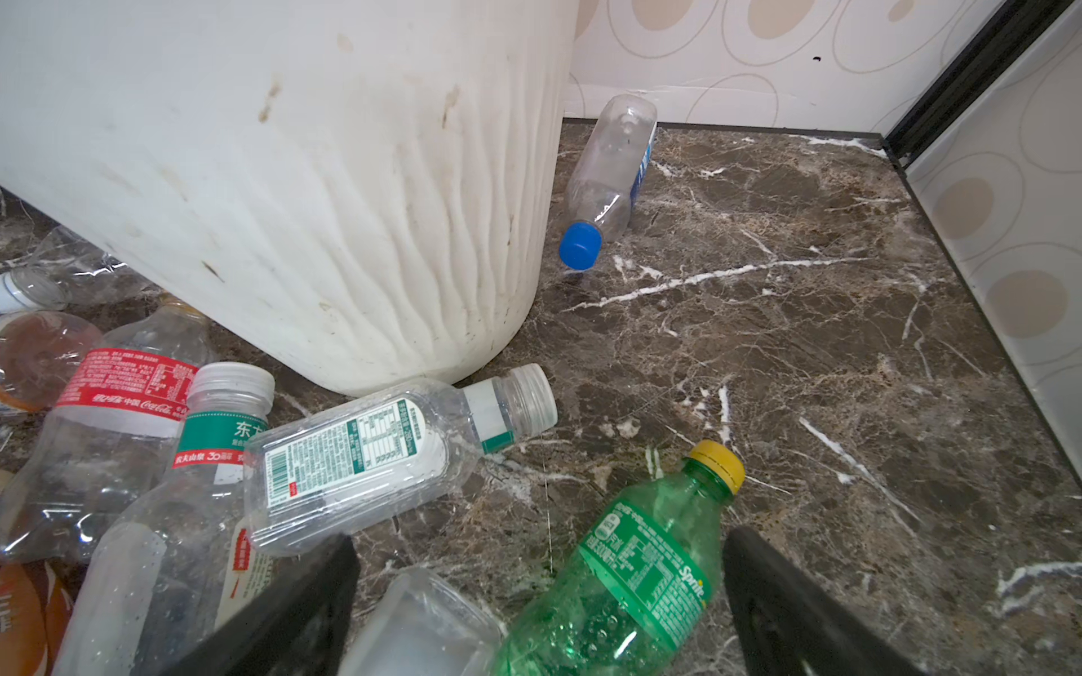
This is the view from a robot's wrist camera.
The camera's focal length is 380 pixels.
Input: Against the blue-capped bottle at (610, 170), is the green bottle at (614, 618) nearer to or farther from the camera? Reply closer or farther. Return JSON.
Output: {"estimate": "closer"}
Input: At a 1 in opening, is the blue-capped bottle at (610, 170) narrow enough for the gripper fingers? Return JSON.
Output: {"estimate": false}
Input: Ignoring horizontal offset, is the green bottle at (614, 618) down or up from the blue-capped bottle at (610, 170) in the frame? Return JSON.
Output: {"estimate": "down"}
